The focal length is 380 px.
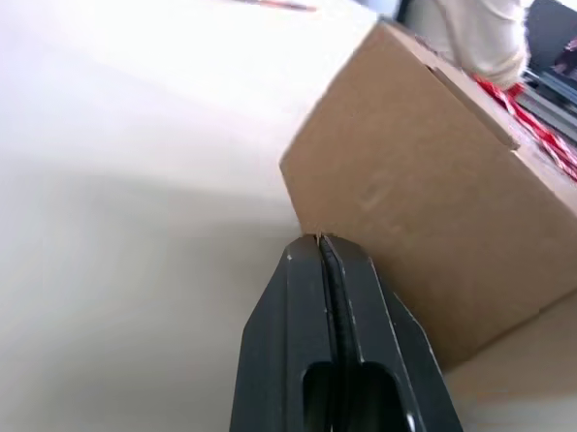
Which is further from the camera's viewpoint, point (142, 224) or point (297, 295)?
point (142, 224)

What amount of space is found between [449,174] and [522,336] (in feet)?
0.11

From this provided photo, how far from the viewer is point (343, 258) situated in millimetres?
73

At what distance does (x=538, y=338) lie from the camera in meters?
0.07

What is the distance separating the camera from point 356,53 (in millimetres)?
103

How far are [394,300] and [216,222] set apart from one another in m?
0.07

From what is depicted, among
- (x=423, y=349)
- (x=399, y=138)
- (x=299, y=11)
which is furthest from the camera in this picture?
(x=299, y=11)

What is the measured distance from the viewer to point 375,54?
98 millimetres

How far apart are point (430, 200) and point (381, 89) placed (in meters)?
0.03

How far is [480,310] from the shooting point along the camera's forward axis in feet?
0.23

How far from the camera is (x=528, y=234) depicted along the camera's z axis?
0.220 feet

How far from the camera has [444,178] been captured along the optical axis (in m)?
0.08

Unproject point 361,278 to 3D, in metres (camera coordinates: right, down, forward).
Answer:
(0.013, 0.011, 0.069)

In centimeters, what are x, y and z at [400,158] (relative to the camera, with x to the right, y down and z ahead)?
(2.6, -1.3, 8.9)

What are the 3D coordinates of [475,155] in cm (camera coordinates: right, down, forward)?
(3.7, -1.2, 7.5)

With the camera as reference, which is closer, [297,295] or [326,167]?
[297,295]

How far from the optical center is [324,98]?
0.367 feet

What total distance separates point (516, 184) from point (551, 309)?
0.074 ft

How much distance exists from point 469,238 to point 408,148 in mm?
25

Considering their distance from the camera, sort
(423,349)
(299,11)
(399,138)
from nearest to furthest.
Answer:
(423,349) → (399,138) → (299,11)

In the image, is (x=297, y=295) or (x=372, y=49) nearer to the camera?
(x=297, y=295)

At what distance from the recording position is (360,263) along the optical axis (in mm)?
73

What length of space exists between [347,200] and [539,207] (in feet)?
0.14
